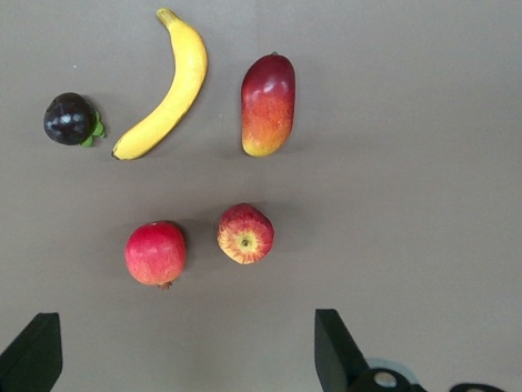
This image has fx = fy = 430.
Turning the image 90 degrees counterclockwise, in which half would the red fruit near column 156, row 258 land, top or bottom? Bottom
Should a planner that only sees the left half of the picture be able to grasp the banana? Yes
Which direction should the apple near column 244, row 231 be nudged, right or left, to bring it sideways toward the red fruit near column 156, row 258 in the picture? Left
Scanning the photo bottom row first and moving up, which gets encountered earlier, the banana or the apple? The apple
Which way, left or right in the camera's view, would the banana move if kicked on the side turned away from the apple? Right
Going from the bottom of the image toward the top, which do you get to later: the banana or the apple? The banana
